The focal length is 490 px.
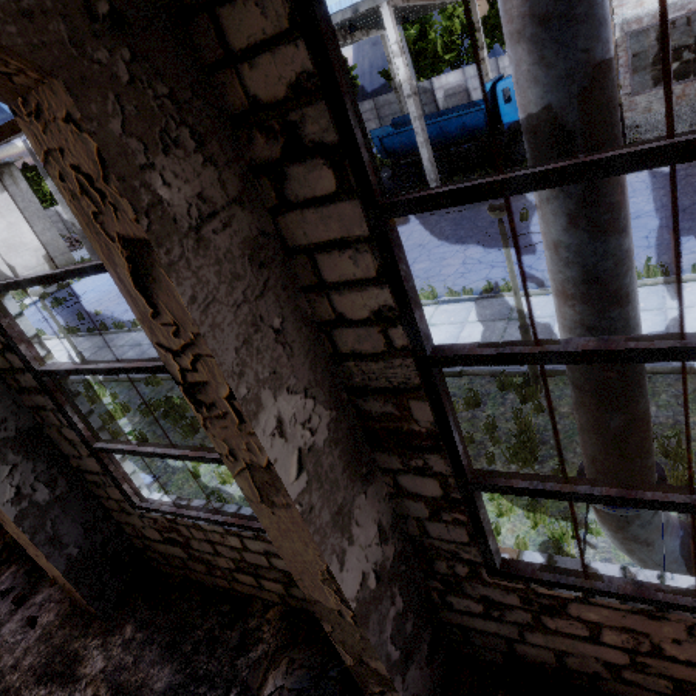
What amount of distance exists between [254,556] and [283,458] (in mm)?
3256

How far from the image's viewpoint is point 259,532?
5.35 meters

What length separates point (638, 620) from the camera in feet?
11.3

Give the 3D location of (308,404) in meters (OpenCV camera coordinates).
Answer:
(-0.23, 0.34, 3.12)

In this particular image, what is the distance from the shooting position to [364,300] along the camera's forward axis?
9.58 feet

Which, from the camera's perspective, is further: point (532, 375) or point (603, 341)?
point (532, 375)

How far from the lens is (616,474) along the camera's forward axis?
404cm

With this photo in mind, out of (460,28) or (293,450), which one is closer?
(293,450)

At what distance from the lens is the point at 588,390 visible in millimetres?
3734

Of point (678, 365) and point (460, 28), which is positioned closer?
point (678, 365)

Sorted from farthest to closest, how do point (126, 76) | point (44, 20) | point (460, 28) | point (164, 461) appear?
point (460, 28), point (164, 461), point (126, 76), point (44, 20)

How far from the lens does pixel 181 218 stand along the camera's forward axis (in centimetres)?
237

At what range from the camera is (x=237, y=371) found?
2.64 m

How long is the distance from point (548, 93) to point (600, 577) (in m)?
3.32

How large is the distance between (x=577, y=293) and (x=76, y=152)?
119 inches

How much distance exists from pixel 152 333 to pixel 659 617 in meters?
3.74

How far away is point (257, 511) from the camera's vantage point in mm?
3243

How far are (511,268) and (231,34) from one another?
572 centimetres

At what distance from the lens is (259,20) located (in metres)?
2.25

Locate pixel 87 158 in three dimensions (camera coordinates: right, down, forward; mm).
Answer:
(-1079, -799, 2113)

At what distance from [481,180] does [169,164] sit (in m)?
1.46

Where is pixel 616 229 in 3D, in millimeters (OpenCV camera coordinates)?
(1743, -773, 3035)

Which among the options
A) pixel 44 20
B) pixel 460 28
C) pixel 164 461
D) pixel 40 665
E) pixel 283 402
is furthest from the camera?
pixel 460 28
